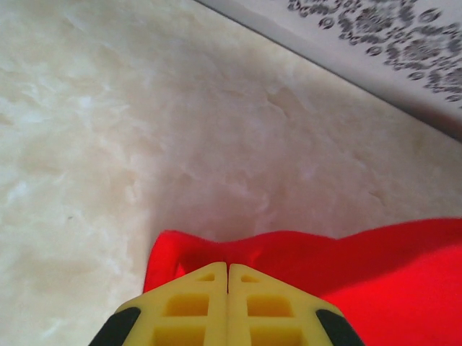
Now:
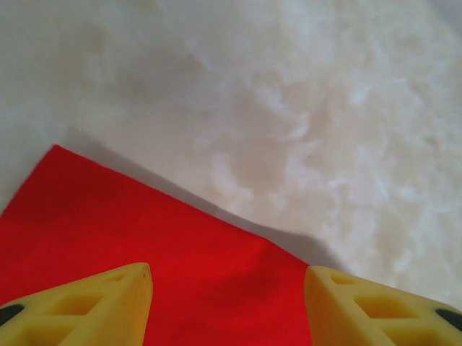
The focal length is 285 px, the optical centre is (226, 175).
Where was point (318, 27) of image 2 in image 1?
[272, 133]
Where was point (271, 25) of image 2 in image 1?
[237, 141]
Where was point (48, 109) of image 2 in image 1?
[108, 221]
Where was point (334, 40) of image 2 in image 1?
[285, 138]
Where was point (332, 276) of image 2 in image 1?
on the gripper
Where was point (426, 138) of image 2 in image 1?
[371, 192]
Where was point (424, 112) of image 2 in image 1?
[368, 172]
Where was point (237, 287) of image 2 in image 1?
hidden
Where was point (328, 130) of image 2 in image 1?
[285, 201]
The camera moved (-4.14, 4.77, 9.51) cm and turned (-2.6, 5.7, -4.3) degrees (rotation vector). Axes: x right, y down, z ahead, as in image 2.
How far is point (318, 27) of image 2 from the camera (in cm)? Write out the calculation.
Match in image 1: (272, 133)
Lens distortion: small
With the camera's turn undone = (272, 133) rotated by (2.6, -5.7, 4.3) degrees = (247, 123)
Shift in y = 123 - 27 = 96 px
Pixels from centre = 123 - 175 = -52 px
Depth = (focal length × move down - pixels from centre × move ahead) / shift = (285 × 4.77 - (-52) × 9.51) / 96 = (1359.45 - (-494.52)) / 96 = 1853.97 / 96 = 19.3 cm
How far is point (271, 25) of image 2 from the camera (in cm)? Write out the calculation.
Match in image 1: (237, 141)
Lens distortion: small
With the camera's turn undone = (237, 141) rotated by (2.6, -5.7, 4.3) degrees = (212, 128)
Shift in y = 128 - 25 = 103 px
Pixels from centre = 128 - 175 = -47 px
Depth = (focal length × move down - pixels from centre × move ahead) / shift = (285 × 4.77 - (-47) × 9.51) / 103 = (1359.45 - (-446.97)) / 103 = 1806.42 / 103 = 17.5 cm
